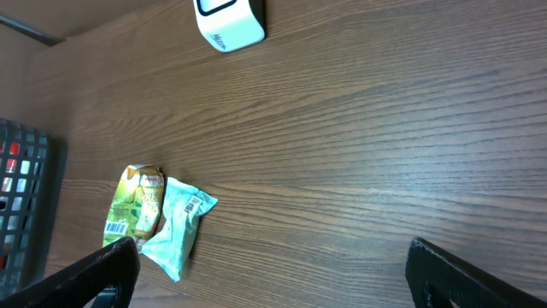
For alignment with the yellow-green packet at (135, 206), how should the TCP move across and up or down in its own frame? 20.8 centimetres to the left / 17.7 centimetres down
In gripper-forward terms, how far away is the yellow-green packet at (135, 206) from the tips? 27.4 centimetres
